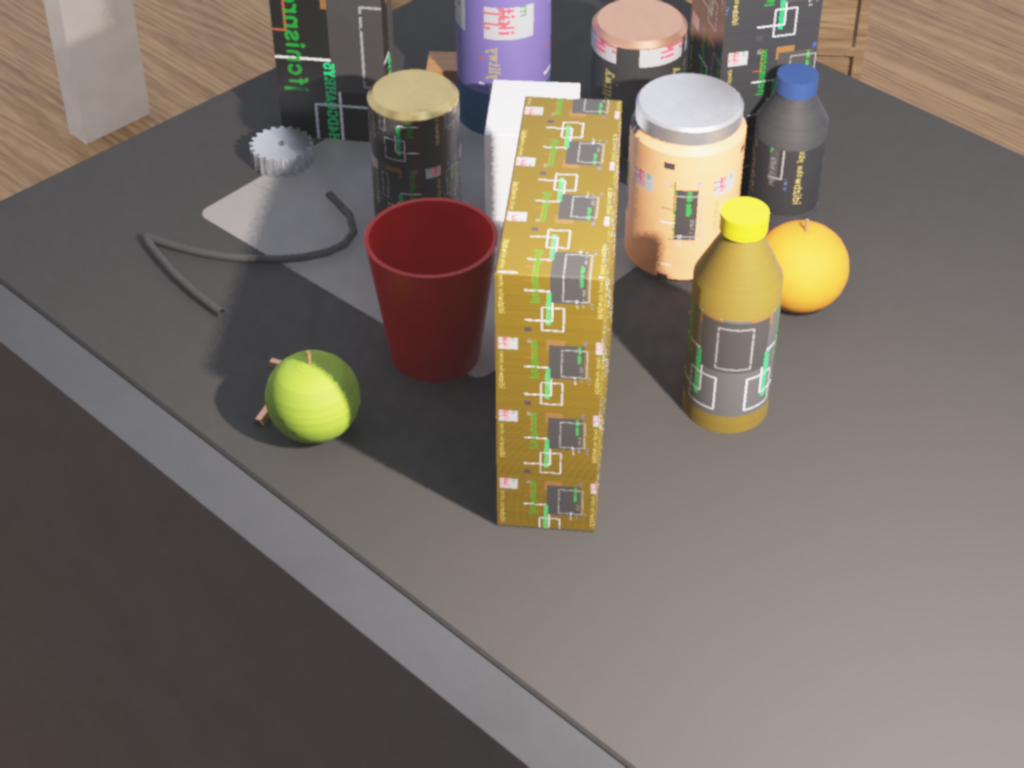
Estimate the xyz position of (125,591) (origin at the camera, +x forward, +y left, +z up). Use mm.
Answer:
(714, 155, -83)

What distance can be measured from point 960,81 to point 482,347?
1.97 meters

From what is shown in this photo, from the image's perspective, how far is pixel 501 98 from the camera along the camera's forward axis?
135.1cm

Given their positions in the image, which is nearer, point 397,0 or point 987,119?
point 397,0

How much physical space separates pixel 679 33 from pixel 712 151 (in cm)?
17.1

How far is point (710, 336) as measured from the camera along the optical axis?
3.738 feet

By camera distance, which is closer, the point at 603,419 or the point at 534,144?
the point at 534,144

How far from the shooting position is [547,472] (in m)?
1.09

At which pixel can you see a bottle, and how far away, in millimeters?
(733,322), 1124 millimeters

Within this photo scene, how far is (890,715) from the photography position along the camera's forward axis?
101.1cm

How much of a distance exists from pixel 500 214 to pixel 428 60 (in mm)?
197

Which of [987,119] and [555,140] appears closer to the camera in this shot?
[555,140]

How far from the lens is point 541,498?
110.3 centimetres

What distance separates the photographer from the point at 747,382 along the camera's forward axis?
115.9cm

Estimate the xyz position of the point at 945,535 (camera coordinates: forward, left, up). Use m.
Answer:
(1.116, -0.271, -0.095)

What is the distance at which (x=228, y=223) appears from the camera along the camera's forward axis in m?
1.36

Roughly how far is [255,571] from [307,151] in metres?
0.84

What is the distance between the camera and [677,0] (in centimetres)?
162.1
